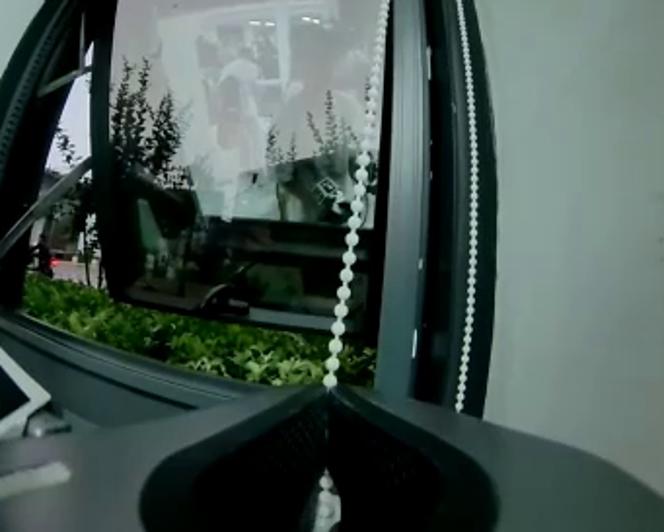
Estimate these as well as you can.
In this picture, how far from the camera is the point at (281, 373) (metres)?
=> 0.648 m.
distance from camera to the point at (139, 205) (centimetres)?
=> 56.9 cm.
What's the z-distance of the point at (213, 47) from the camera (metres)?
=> 0.460 m.
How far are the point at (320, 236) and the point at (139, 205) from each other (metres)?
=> 0.405 m.
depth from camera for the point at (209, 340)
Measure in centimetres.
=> 74.4 cm.
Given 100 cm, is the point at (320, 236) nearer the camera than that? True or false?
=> True.
